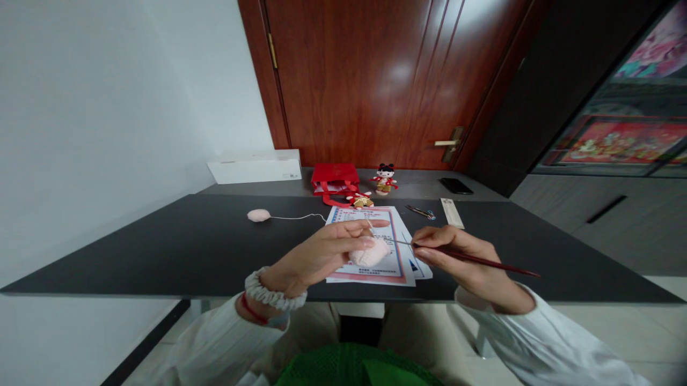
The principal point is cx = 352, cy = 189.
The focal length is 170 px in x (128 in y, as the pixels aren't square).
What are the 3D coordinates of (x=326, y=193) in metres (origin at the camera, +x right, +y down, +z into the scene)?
(-0.095, 0.019, 0.625)

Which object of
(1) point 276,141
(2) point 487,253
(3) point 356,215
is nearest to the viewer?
(2) point 487,253

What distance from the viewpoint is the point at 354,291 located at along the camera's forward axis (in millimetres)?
328

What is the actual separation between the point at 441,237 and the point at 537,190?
33.48 inches

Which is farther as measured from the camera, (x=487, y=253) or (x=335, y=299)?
(x=335, y=299)

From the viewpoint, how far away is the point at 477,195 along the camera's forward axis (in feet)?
2.219

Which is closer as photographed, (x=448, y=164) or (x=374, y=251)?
(x=374, y=251)

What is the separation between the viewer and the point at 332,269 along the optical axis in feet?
0.666

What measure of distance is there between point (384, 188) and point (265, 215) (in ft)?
1.413

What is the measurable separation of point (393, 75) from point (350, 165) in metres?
0.535

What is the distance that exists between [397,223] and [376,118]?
0.684m

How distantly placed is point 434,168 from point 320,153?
662 millimetres

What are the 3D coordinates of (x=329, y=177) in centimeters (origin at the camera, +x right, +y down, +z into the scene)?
(-8.7, -6.3, 65.7)

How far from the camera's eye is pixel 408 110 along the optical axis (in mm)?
813

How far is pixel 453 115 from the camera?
2.697 ft

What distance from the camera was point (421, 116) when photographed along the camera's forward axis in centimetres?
83.1

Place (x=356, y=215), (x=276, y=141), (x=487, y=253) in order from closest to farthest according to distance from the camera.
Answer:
(x=487, y=253) → (x=356, y=215) → (x=276, y=141)

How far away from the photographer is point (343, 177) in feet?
2.183

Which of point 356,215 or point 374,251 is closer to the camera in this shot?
point 374,251

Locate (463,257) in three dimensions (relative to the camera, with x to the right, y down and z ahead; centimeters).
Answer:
(10.8, 8.7, 16.4)

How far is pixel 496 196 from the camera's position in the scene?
0.674 m

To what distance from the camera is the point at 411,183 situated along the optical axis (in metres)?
0.820

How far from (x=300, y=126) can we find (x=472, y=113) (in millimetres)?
842
